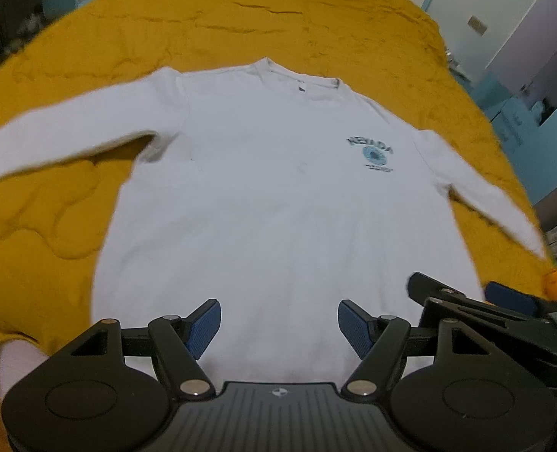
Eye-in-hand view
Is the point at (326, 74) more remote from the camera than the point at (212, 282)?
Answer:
Yes.
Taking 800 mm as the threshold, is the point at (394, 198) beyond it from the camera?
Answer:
No.
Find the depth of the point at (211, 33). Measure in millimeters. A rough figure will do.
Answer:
Around 623 mm.
